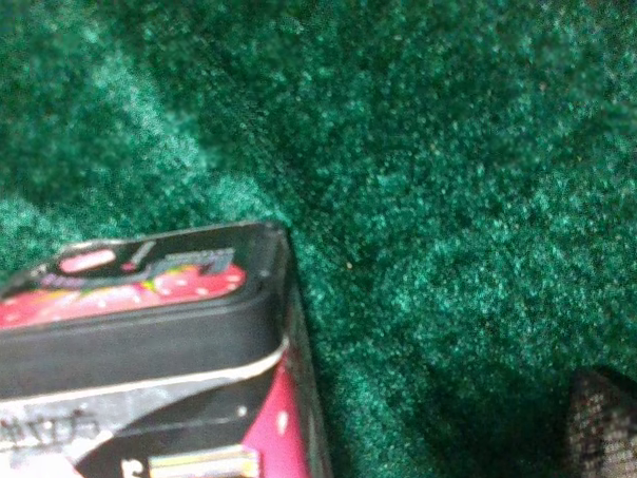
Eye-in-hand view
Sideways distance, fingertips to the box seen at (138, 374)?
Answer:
left 2.4 cm
